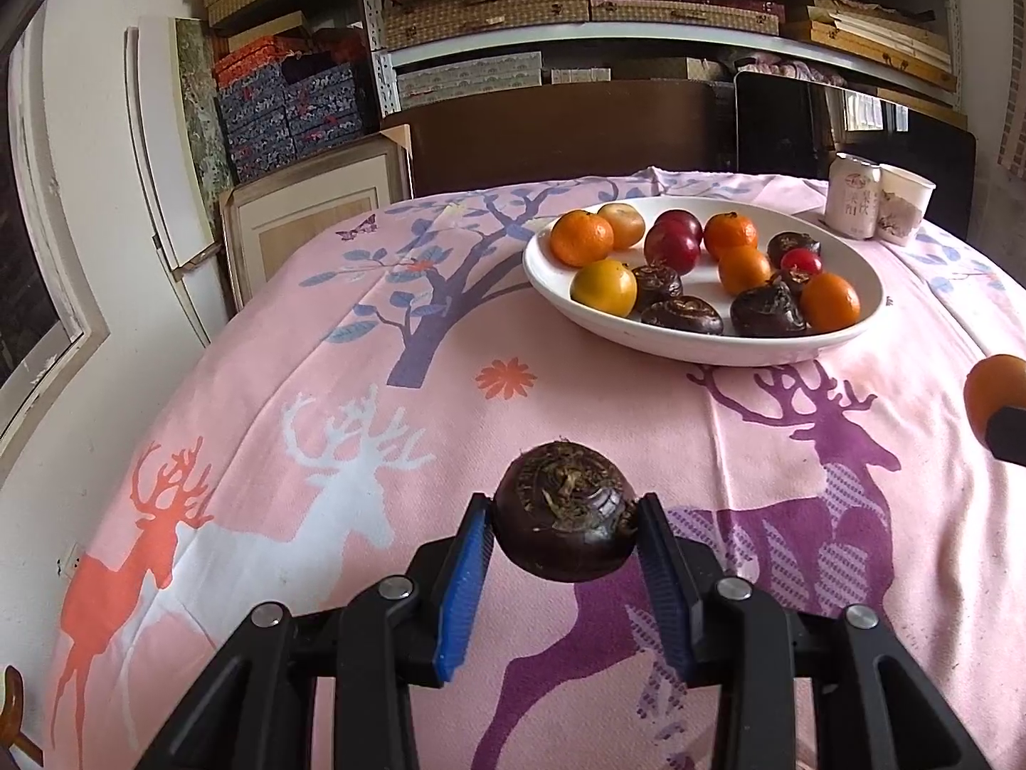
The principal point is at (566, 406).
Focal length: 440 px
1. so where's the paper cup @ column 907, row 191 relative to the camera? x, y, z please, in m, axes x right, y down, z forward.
(0.376, -0.226, 0.323)
